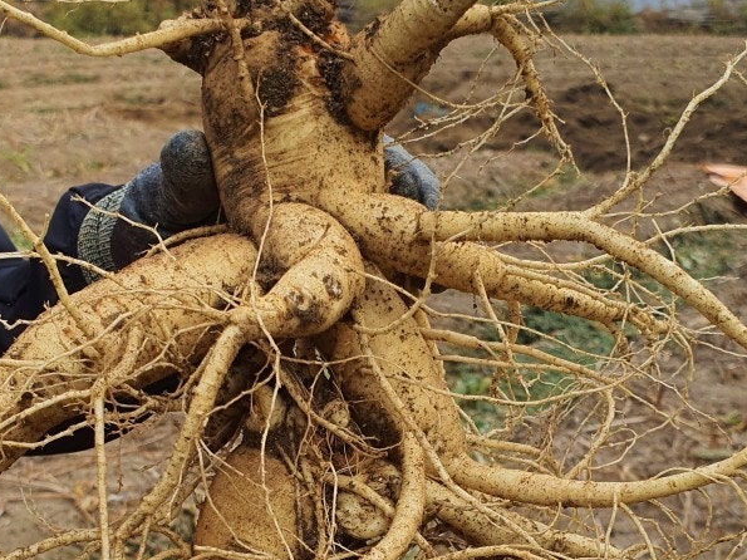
[request] Quick one: depth of the gray work glove located at (200, 200)?
[A] 915 mm
[B] 1335 mm
[C] 1948 mm
[D] 2842 mm
[reply] [A] 915 mm
